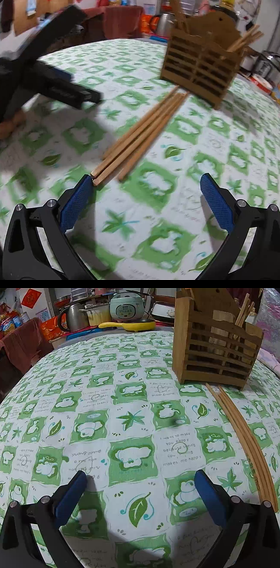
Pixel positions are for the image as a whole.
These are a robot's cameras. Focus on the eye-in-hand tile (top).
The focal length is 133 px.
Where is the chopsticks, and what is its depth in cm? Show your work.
Position in the image: (144, 131)
Edges: (130, 128), (150, 147)
Size in the image = sqrt((150 - 130)**2 + (147 - 128)**2) = 28 px
Actual size ~ 3.3 cm
Depth = focal length * actual size / size in the image = 133 * 3.3 / 28 = 15.7 cm
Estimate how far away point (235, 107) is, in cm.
25.4
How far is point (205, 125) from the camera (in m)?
0.192
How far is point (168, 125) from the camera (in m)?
0.178
